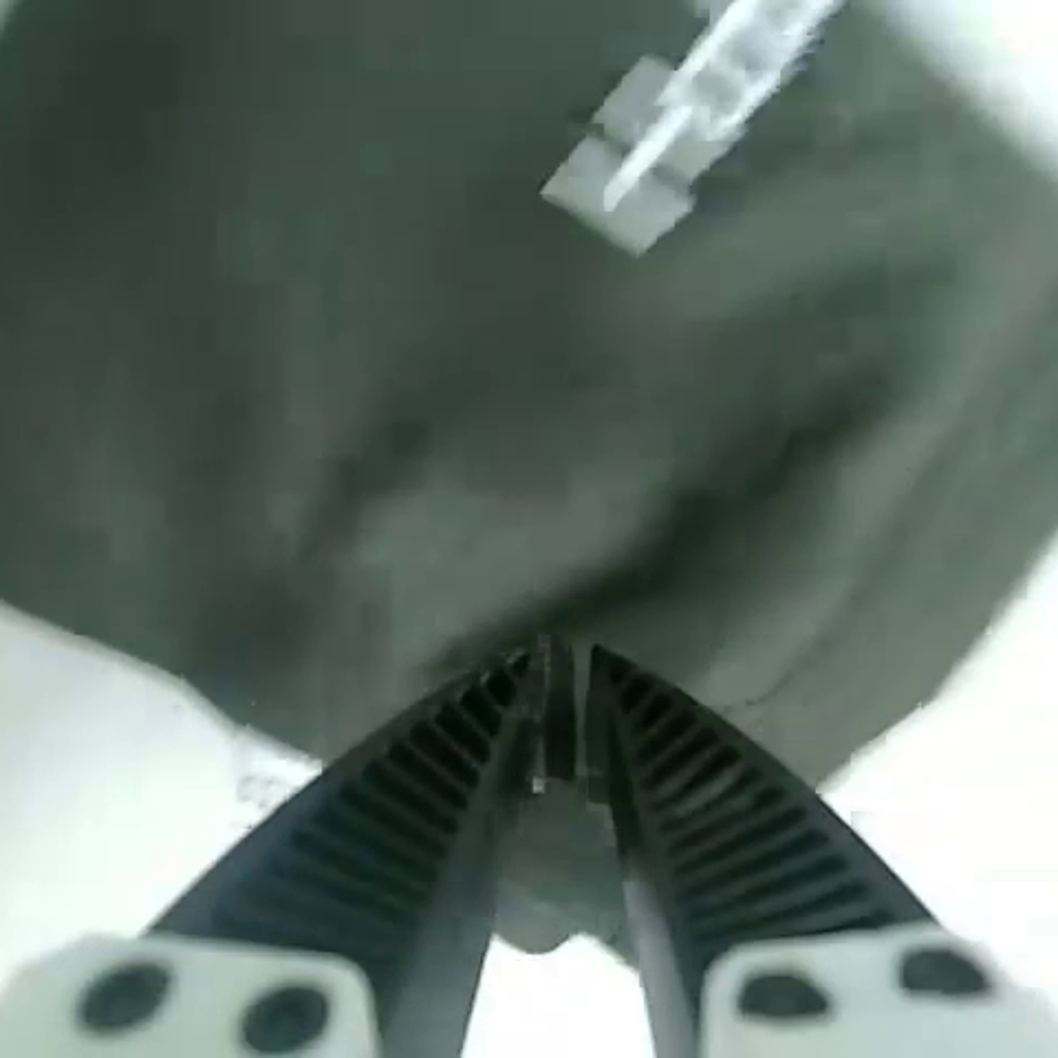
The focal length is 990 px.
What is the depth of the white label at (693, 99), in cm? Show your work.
Actual size ≈ 1.9 cm
Endpoints: (641, 60), (742, 136)
Size in pixels = √((742 - 641)² + (136 - 60)²) = 126 px
Depth = focal length · actual size / size in pixels = 990 · 1.9 / 126 = 14.9 cm
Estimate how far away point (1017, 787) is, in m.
0.198
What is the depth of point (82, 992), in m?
0.071
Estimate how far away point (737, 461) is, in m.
0.173
